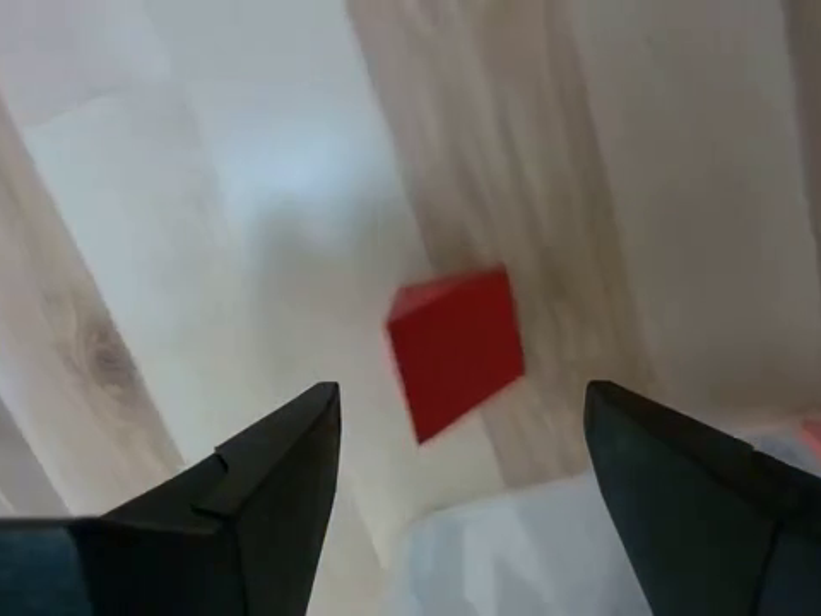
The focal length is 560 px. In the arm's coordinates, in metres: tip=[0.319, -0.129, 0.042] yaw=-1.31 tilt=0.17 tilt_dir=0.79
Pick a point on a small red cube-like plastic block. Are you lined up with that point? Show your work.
Small red cube-like plastic block: at (452, 331)
Where the gripper would land: (461, 382)
Error right in the image ≈ -0.003 m
Error up in the image ≈ 0.011 m
Image right, in the arm's axes = (cos(yaw), sin(yaw)) = (cos(-1.31), sin(-1.31)) = (0.258, -0.966)
Image up, in the arm's axes = (-sin(yaw), cos(yaw)) = (0.966, 0.258)
Move = error right · image right + error up · image up = -0.003 · (0.258, -0.966) + 0.011 · (0.966, 0.258) = (0.010, 0.006) m
Goal = tip + move = (0.319, -0.129) + (0.010, 0.006) = (0.329, -0.123) m
Length of the move = √(0.010² + 0.006²) = 0.012 m
Lined up (within 0.02 m)? 0.012 < 0.02, so yes
